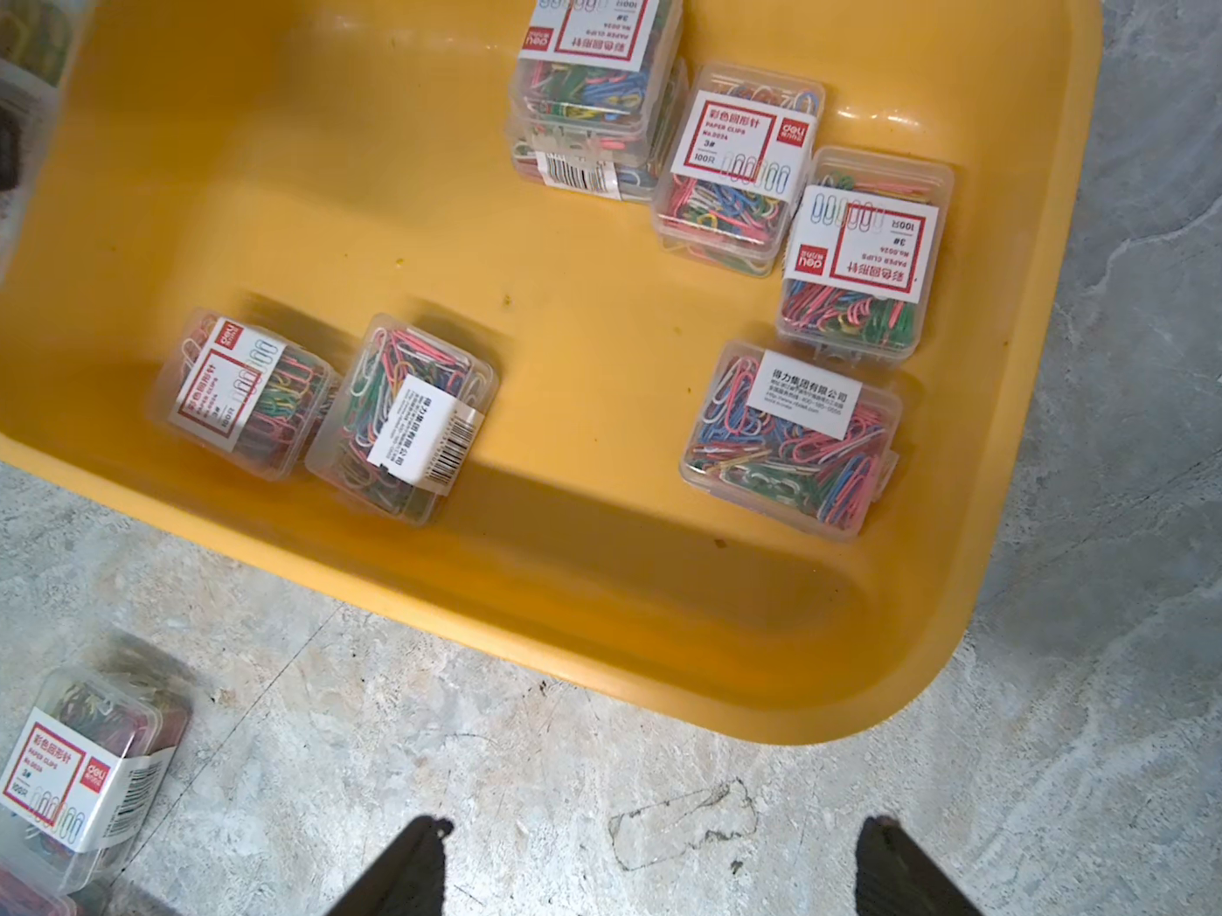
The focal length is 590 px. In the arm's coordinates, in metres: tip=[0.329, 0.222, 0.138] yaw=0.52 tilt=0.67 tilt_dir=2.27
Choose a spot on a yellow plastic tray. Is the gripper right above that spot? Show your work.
Yellow plastic tray: at (280, 176)
Spot straight below the gripper: (691, 735)
Error right in the image ≈ -0.196 m
Error up in the image ≈ 0.235 m
Image right, in the arm's axes = (cos(yaw), sin(yaw)) = (cos(0.52), sin(0.52)) = (0.868, 0.497)
Image up, in the arm's axes = (-sin(yaw), cos(yaw)) = (-0.497, 0.868)
Move = error right × image right + error up × image up = -0.196 × (0.868, 0.497) + 0.235 × (-0.497, 0.868) = (-0.287, 0.107) m
Target = tip + move = (0.329, 0.222) + (-0.287, 0.107) = (0.042, 0.329) m
Distance to move = √((-0.287)² + 0.107²) = 0.306 m
Lined up (within 0.02 m)? 0.306 ≥ 0.02, so no
